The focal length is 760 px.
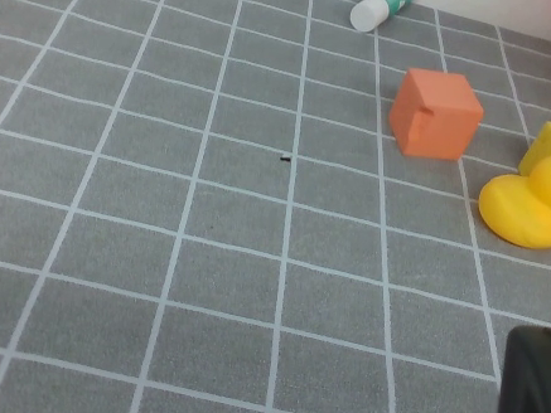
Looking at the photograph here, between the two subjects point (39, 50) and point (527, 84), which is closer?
point (39, 50)

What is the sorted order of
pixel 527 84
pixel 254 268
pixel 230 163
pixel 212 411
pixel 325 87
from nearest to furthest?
1. pixel 212 411
2. pixel 254 268
3. pixel 230 163
4. pixel 325 87
5. pixel 527 84

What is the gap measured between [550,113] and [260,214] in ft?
0.847

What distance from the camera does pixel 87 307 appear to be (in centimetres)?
31.3

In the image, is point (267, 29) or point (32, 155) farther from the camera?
point (267, 29)

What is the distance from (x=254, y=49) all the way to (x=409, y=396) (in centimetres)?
26.6

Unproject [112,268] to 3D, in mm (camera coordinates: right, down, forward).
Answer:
(-71, 27, 331)

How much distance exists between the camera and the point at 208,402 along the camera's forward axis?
294mm

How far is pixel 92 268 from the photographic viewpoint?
0.329m

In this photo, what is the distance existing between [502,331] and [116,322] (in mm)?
179

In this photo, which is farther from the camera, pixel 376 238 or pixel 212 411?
pixel 376 238

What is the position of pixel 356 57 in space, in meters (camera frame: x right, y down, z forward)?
(0.056, -0.104, 0.525)

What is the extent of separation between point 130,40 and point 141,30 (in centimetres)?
1.6

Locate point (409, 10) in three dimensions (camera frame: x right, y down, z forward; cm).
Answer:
(10.5, -15.5, 60.0)

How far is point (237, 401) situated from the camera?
298 mm

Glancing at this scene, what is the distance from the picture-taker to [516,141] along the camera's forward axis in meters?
0.493

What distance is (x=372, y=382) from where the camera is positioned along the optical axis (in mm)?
321

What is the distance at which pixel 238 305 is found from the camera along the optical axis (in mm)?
334

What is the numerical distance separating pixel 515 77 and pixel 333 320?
0.303 m

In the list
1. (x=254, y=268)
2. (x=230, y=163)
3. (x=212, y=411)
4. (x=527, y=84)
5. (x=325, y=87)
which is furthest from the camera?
(x=527, y=84)

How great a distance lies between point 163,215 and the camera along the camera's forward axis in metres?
0.364

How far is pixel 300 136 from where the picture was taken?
1.442 feet

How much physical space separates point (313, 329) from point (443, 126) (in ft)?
0.540
